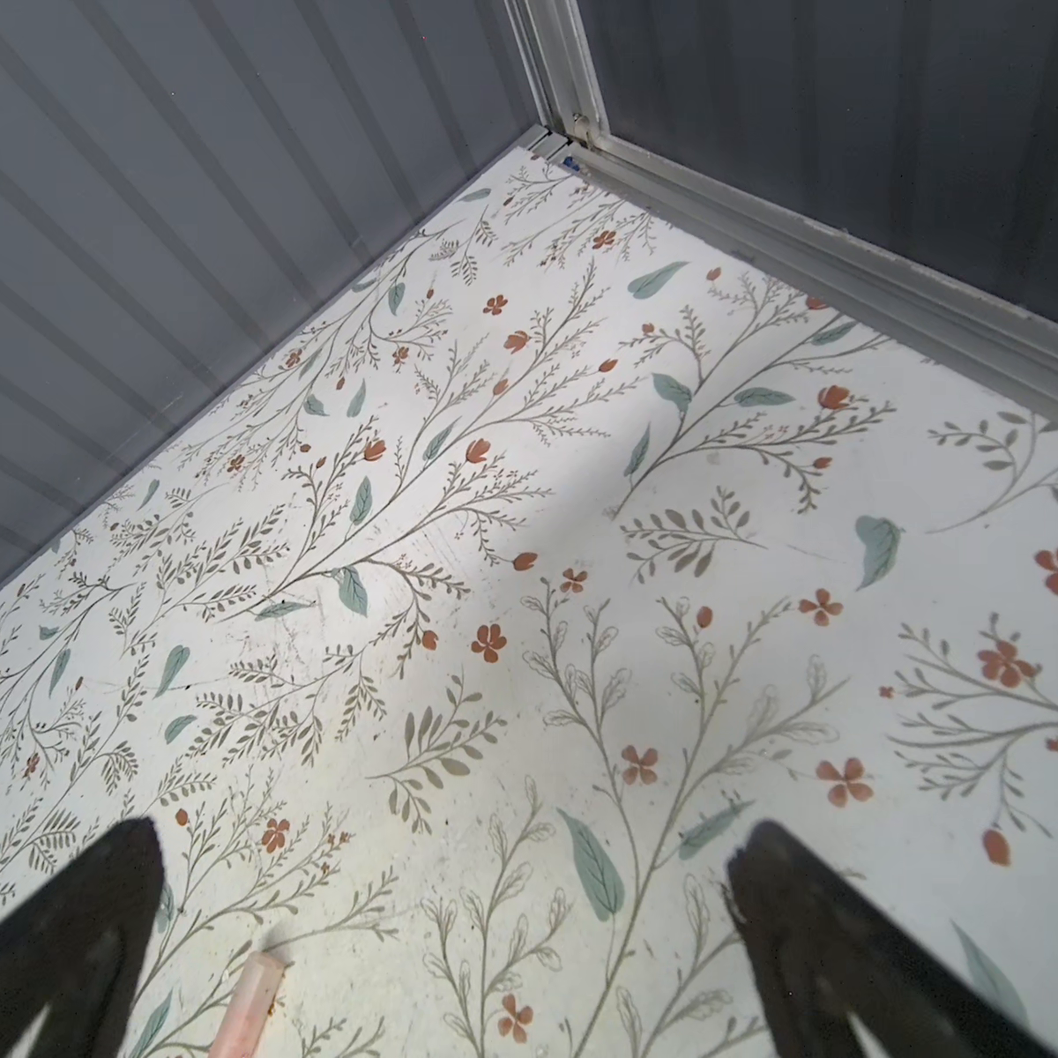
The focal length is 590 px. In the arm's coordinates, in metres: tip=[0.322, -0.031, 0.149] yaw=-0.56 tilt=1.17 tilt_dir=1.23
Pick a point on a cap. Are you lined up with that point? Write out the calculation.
Cap: pixel (249, 1003)
Spot straight below the gripper: (634, 924)
Error right in the image ≈ -0.149 m
Error up in the image ≈ -0.018 m
Image right, in the arm's axes = (cos(yaw), sin(yaw)) = (cos(-0.56), sin(-0.56)) = (0.847, -0.531)
Image up, in the arm's axes = (-sin(yaw), cos(yaw)) = (0.531, 0.847)
Move = error right * image right + error up * image up = -0.149 * (0.847, -0.531) + (-0.018) * (0.531, 0.847) = (-0.136, 0.064) m
Goal = tip + move = (0.322, -0.031) + (-0.136, 0.064) = (0.186, 0.033) m
Length of the move = sqrt((-0.136)^2 + 0.064^2) = 0.150 m
Lined up (within 0.02 m)? 0.150 >= 0.02, so no
